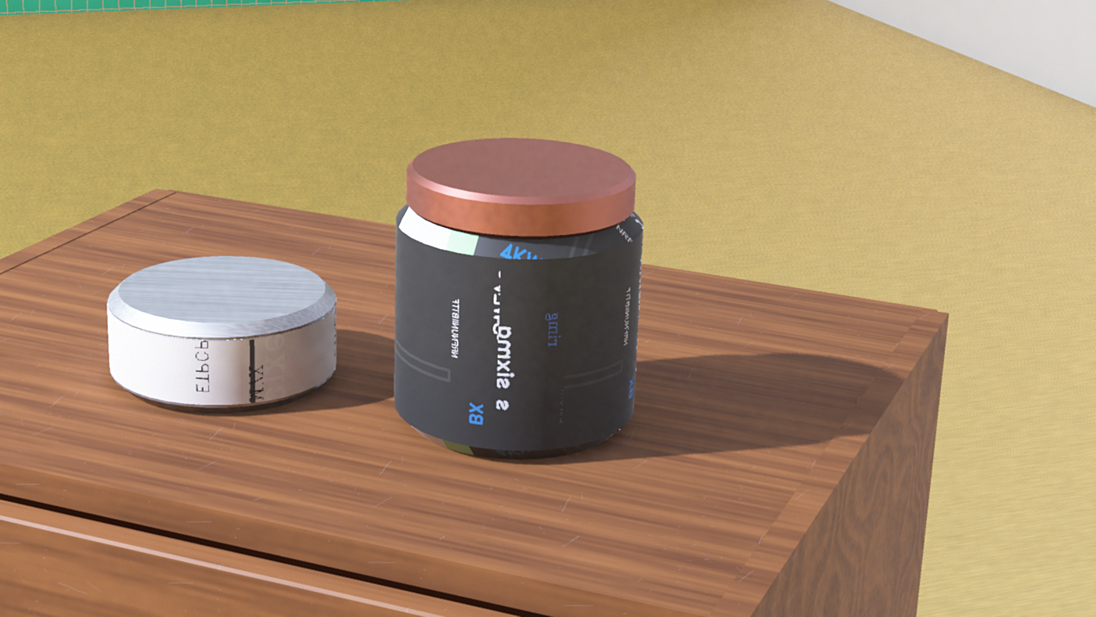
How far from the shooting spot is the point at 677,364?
0.795 meters

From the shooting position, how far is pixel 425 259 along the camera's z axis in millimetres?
686

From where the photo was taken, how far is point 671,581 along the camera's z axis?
62.0 cm

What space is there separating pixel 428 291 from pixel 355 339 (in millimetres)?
127

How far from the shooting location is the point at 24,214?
8.263ft

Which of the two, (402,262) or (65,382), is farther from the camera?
(65,382)

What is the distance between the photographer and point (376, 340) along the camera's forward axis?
0.808 m

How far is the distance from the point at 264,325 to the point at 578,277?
0.122m

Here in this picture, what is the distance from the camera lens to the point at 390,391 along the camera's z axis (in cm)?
75.8

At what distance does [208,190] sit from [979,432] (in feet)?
3.739

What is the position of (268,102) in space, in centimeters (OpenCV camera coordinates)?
(-43.1, -31.9, 310.8)

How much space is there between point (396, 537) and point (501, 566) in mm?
38

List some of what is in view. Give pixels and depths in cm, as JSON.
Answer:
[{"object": "can", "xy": [222, 333], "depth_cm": 71.9}]

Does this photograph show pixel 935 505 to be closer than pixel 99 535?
No

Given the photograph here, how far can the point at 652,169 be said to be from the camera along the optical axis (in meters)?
2.820

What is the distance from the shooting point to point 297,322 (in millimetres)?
733

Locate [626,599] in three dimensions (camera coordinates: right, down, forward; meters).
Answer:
(0.024, 0.088, 0.608)

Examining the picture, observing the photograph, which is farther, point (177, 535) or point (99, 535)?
point (177, 535)
